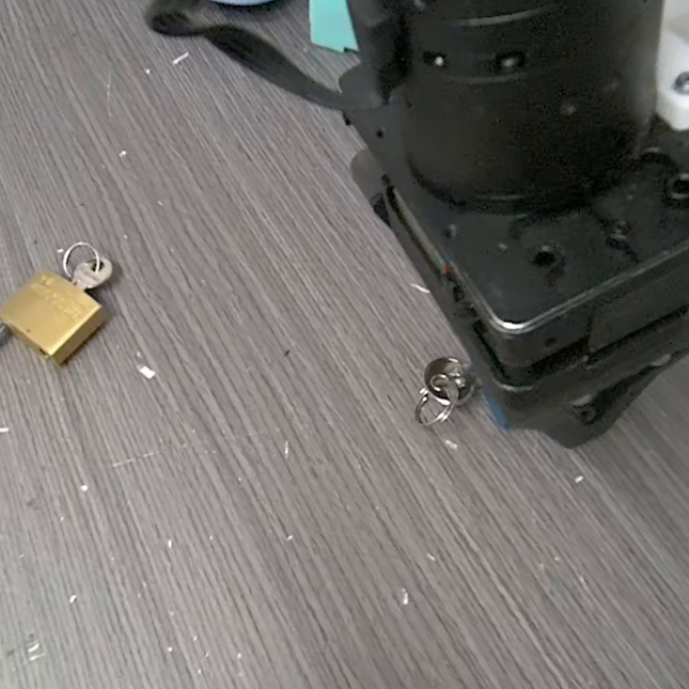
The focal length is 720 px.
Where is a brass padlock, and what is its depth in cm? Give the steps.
Location: (49, 314)
Edges: (25, 341), (107, 260)
Size in the image = √((107 - 25)² + (341 - 260)²) = 115 px
Physical size ≈ 4.7 cm
Distance = focal length · physical size / size in the image = 720 · 4.7 / 115 = 29.4 cm
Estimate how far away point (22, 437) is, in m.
0.26
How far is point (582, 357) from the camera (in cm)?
16.4
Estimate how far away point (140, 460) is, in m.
0.25
